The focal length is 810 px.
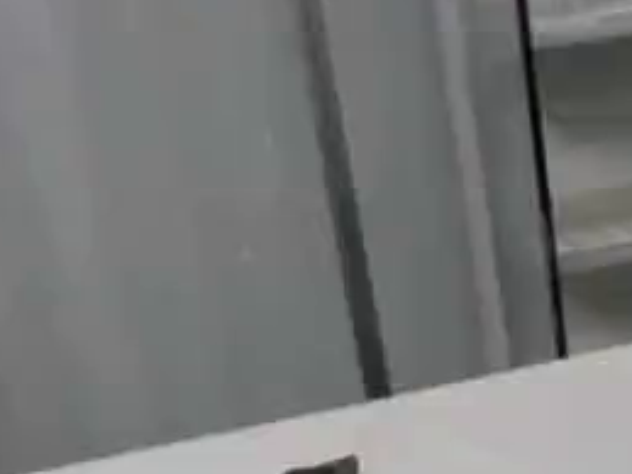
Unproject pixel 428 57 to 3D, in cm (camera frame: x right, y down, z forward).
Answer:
(26.0, -40.8, 187.0)

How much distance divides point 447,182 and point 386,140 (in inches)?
6.71

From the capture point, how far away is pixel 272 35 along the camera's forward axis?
187.2 cm

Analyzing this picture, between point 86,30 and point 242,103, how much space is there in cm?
34.1

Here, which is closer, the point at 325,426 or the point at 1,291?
the point at 325,426

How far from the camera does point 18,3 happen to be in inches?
73.34

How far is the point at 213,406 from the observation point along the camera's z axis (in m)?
1.990

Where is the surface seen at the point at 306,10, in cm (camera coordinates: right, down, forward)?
(-1.1, -49.1, 186.2)

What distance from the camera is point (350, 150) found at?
6.245 feet

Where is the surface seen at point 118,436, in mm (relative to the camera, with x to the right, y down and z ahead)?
(-448, 467, 2001)

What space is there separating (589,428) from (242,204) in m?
1.431

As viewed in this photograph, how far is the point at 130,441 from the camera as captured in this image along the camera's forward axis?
200.3 centimetres

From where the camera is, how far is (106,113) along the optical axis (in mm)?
1893

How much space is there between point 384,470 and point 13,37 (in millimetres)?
1570

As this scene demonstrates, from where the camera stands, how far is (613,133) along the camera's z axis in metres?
1.643

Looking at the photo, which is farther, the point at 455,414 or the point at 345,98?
the point at 345,98

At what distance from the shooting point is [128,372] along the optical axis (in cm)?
197.7

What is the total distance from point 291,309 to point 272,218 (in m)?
0.215

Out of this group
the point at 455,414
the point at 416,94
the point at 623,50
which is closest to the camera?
the point at 455,414

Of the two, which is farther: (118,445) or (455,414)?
(118,445)

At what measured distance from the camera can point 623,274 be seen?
163.0cm

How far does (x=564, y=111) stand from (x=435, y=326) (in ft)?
2.026

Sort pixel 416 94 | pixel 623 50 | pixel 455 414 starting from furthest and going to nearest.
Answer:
pixel 416 94 > pixel 623 50 > pixel 455 414
